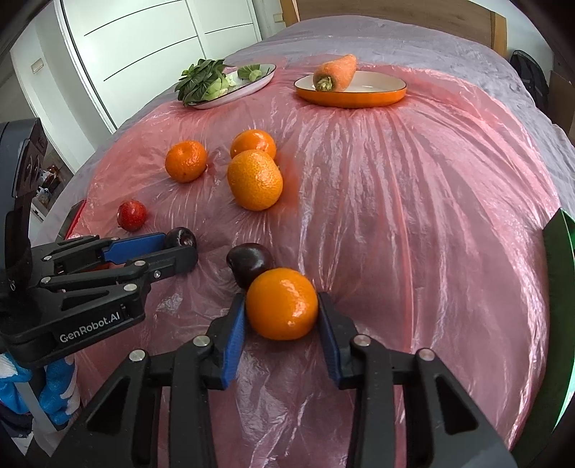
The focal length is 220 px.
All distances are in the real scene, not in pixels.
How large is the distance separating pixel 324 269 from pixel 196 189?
0.469 feet

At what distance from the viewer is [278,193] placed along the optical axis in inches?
5.88

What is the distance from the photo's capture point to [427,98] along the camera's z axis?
0.696 feet

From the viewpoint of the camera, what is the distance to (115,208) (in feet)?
0.670

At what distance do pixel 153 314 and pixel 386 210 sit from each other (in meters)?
0.163

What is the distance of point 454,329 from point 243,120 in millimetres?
286

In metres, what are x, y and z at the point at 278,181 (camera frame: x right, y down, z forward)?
(-0.001, -0.041, 0.146)

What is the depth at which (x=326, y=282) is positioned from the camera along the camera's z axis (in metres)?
0.110

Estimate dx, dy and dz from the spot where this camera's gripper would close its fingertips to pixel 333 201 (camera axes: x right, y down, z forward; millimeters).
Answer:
(32, -62, 7)

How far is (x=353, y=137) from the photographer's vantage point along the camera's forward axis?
169mm

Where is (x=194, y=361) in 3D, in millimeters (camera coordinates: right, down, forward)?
(-30, 41, 64)

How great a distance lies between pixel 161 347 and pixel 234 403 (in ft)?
0.188

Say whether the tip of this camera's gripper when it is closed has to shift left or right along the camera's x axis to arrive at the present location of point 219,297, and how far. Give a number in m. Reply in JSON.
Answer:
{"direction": "left", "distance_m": 0.038}

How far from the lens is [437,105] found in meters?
0.196

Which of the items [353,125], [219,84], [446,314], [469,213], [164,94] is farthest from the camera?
[164,94]

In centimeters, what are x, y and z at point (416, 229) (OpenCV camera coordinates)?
(7.7, -0.7, 11.0)

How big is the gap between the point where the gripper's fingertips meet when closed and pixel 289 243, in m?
0.036

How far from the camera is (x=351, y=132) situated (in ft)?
0.574

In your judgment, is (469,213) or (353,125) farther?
(353,125)

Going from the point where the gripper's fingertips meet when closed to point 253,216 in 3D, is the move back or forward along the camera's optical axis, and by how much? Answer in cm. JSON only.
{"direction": "forward", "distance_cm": 2.6}

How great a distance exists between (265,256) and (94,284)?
9.6 centimetres

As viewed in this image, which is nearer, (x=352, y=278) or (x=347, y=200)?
(x=352, y=278)

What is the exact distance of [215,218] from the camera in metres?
0.164

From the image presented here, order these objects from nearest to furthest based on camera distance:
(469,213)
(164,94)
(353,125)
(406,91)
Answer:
1. (469,213)
2. (353,125)
3. (406,91)
4. (164,94)

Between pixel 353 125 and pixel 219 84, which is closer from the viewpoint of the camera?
pixel 353 125

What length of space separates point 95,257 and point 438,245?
23.3cm

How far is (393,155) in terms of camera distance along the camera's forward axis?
0.147m
